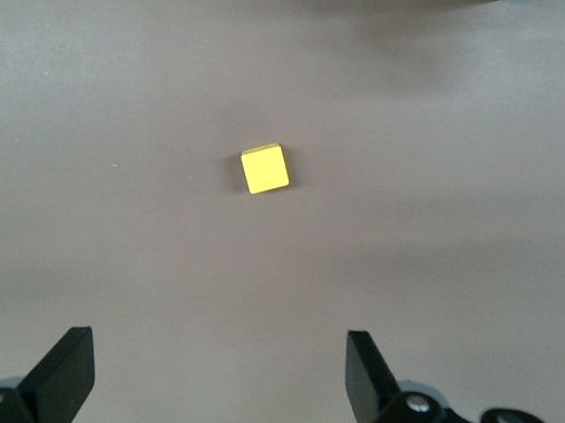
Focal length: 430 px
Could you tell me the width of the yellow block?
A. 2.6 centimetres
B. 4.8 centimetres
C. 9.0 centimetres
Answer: B
